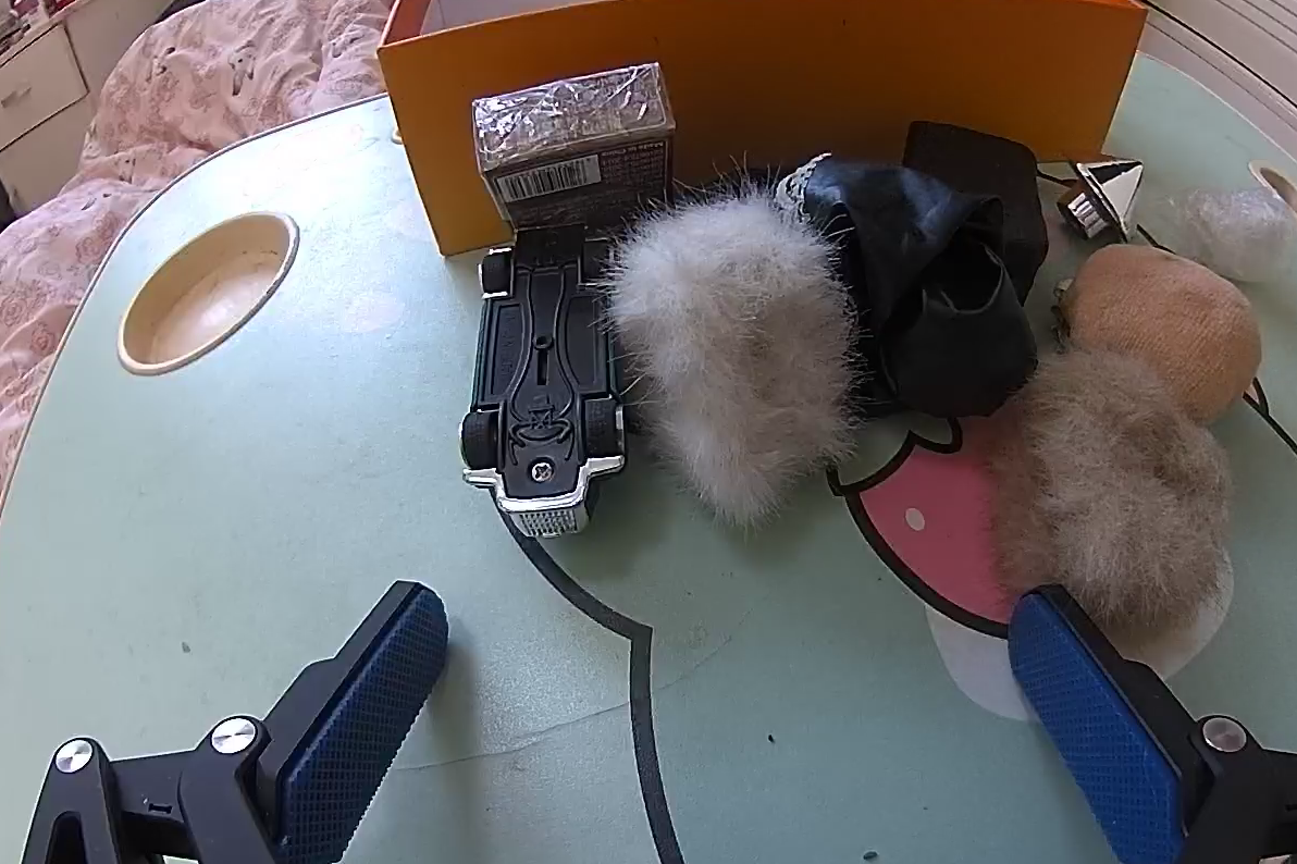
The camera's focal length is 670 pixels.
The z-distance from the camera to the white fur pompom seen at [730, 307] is 10.2 cm.
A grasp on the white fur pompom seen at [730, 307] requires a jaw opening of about 3.9 cm.
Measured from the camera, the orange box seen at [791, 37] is 15.2 cm away.
